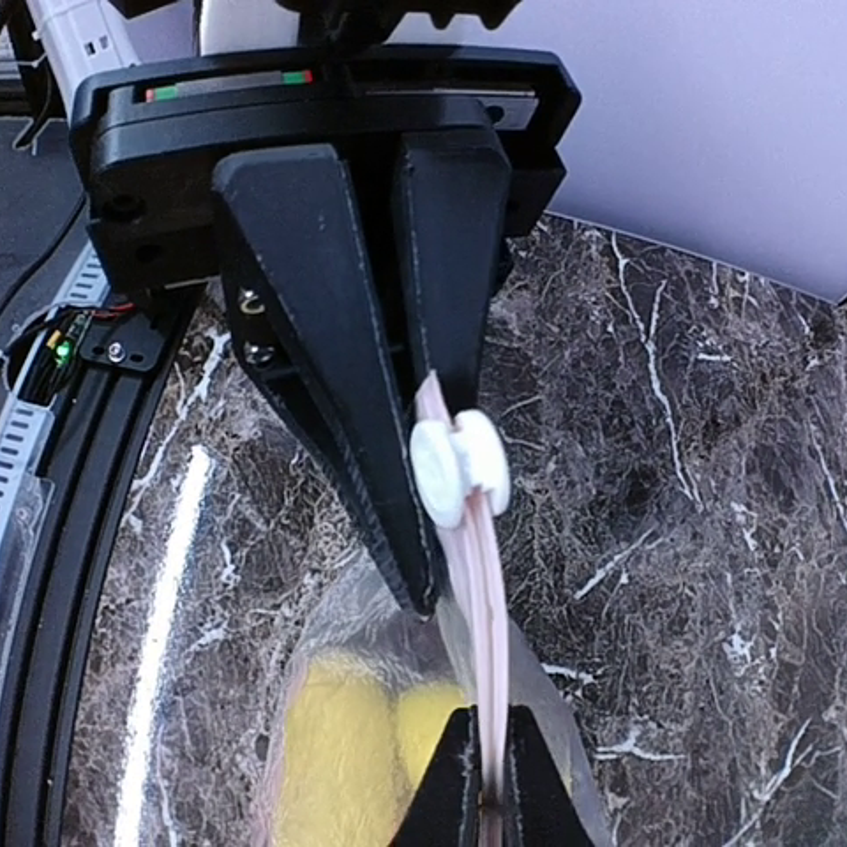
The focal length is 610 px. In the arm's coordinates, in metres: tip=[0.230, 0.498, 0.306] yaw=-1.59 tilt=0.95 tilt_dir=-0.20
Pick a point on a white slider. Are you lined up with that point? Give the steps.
White slider: pixel (461, 459)
Going straight down, the gripper lands at: (408, 722)
Gap right in the image ~ -0.012 m (measured in the arm's xy plane; from this camera angle, the point appears right of the landing spot)
Gap up in the image ~ 0.037 m
Image right, in the arm's axes = (cos(yaw), sin(yaw)) = (cos(-1.59), sin(-1.59)) = (-0.019, -1.000)
Image up, in the arm's axes = (-sin(yaw), cos(yaw)) = (1.000, -0.019)
Move = gap right * image right + gap up * image up = -0.012 * (-0.019, -1.000) + 0.037 * (1.000, -0.019) = (0.037, 0.011) m
Goal = tip + move = (0.230, 0.498) + (0.037, 0.011) = (0.267, 0.509) m
Length of the move = sqrt(0.037**2 + 0.011**2) = 0.039 m
Lined up (within 0.02 m)? 0.039 >= 0.02, so no
